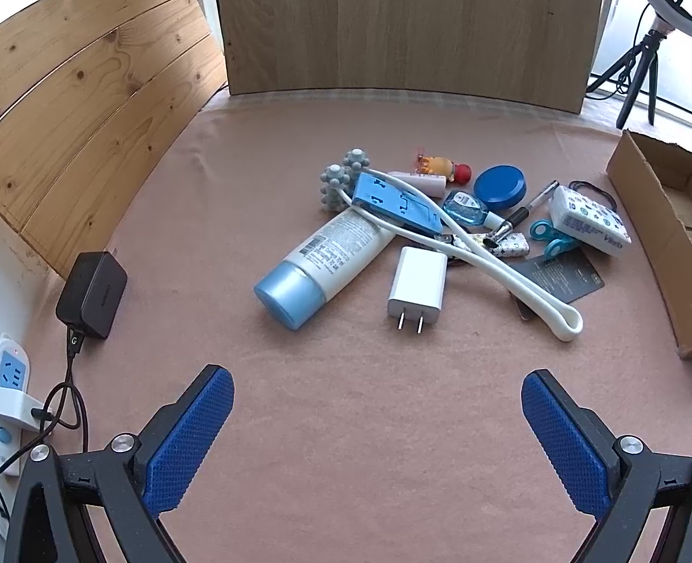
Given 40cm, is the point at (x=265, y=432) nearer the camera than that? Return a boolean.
true

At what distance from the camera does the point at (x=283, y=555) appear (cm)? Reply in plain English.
It's about 15.8cm away.

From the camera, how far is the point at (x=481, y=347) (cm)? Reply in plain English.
Roughly 22.5cm.

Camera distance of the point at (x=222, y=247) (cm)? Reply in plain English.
29.0cm from the camera.

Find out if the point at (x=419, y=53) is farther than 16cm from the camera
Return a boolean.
true

